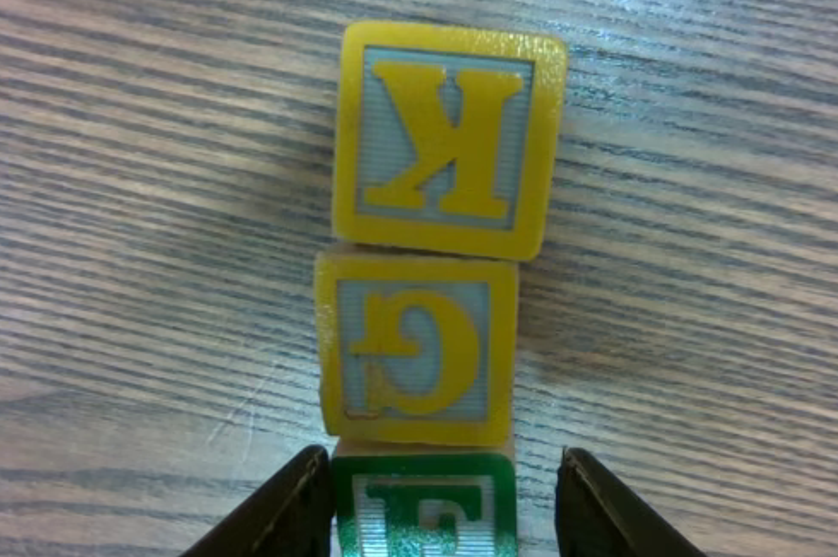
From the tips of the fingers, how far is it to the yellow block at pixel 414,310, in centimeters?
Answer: Estimated at 3.3 centimeters.
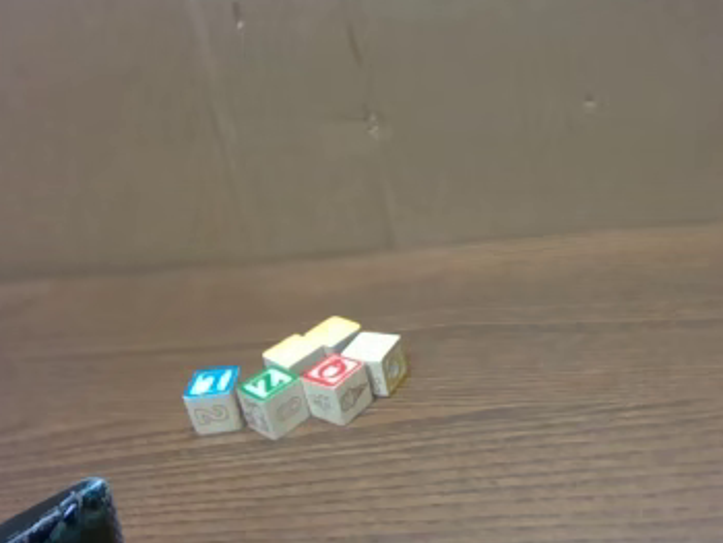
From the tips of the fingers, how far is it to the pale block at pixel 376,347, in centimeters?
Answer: Estimated at 34.4 centimeters.
